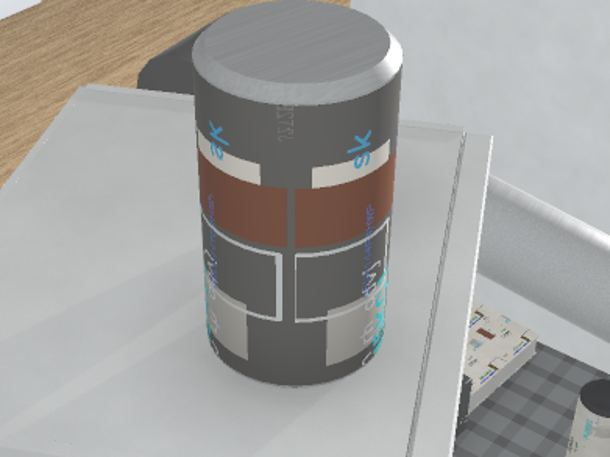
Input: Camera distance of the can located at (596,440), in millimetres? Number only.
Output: 1084
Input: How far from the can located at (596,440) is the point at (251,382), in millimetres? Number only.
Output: 766
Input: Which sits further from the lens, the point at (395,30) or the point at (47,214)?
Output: point at (395,30)
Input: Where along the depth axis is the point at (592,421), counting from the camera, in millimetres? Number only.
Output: 1074
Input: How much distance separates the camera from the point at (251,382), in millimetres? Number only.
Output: 398
